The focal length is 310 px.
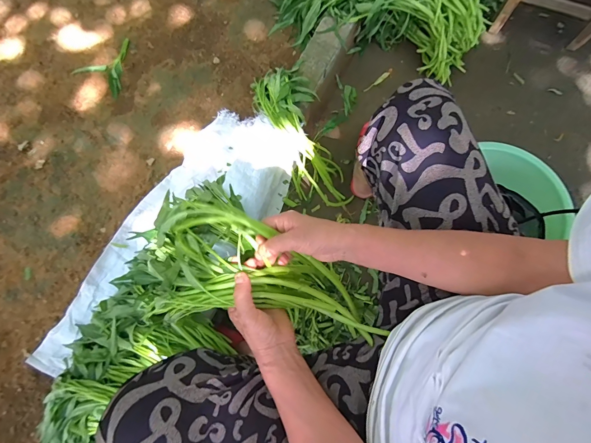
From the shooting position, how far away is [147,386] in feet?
1.188

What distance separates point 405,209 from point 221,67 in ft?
2.713

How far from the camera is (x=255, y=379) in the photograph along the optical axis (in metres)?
0.390

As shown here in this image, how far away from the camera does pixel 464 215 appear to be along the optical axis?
1.307 feet

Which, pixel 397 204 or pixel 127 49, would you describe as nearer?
pixel 397 204

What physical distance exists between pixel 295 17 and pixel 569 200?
959mm

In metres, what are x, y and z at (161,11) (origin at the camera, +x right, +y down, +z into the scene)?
(-0.467, -0.730, 1.066)

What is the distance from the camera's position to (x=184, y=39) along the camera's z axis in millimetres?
1025

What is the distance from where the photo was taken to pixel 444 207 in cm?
40.6

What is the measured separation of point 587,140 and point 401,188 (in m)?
0.915

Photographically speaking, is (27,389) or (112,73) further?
(112,73)

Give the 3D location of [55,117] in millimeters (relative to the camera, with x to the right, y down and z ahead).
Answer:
(-722, -312, 923)

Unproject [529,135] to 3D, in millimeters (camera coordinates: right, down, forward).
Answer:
(728, -267, 954)

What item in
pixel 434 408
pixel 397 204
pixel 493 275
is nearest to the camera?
pixel 434 408

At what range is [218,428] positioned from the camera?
0.341 meters

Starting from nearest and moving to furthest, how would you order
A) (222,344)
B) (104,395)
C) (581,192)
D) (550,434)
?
(550,434), (104,395), (222,344), (581,192)

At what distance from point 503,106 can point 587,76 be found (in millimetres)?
325

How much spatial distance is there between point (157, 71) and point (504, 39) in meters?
1.184

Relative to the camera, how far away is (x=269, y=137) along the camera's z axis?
0.815 m

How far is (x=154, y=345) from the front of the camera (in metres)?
0.632

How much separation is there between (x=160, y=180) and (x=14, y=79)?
0.608 m

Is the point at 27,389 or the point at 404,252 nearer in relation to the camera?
the point at 404,252

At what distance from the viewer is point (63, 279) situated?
76.0 cm
